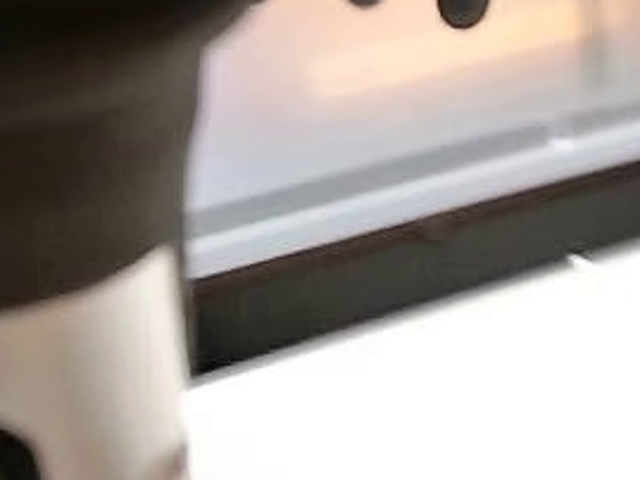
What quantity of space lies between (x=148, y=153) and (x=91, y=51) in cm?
1.4

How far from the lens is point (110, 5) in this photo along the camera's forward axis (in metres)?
0.060

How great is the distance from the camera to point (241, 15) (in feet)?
0.222

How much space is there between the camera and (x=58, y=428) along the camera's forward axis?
0.097 meters

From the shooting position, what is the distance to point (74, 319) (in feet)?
0.279

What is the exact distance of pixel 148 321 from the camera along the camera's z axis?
95 mm

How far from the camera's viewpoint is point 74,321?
0.085m

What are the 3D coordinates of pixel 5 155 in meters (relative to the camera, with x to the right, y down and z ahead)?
(-0.028, -0.008, 0.068)

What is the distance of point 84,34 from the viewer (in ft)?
0.198

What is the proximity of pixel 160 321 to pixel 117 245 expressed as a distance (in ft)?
0.064

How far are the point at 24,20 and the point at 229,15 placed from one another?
17 mm

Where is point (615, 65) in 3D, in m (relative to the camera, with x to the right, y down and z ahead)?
(0.182, -0.108, 0.446)

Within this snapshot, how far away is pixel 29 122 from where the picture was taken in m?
0.065

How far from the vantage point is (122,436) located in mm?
102

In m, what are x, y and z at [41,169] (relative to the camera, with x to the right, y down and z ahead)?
(-0.025, -0.006, 0.070)
